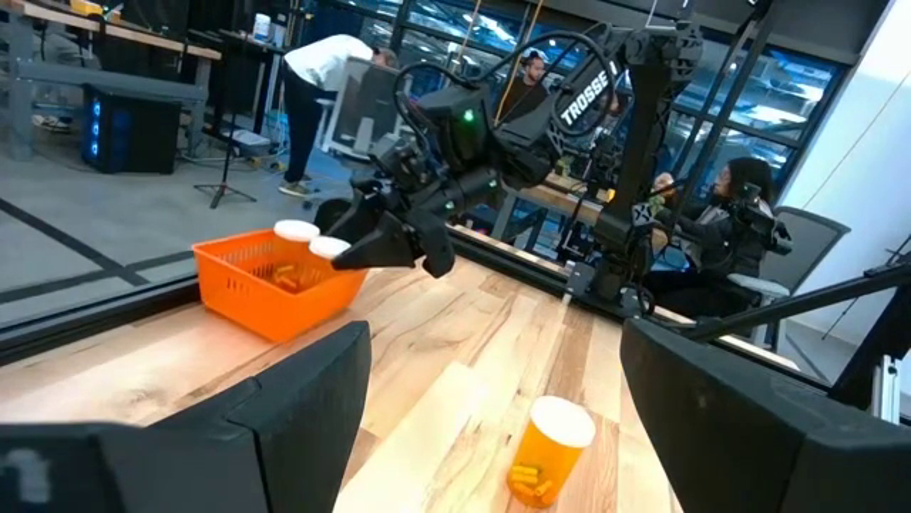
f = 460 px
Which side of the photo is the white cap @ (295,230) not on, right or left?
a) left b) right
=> b)
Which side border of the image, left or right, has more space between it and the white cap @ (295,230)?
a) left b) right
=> b)
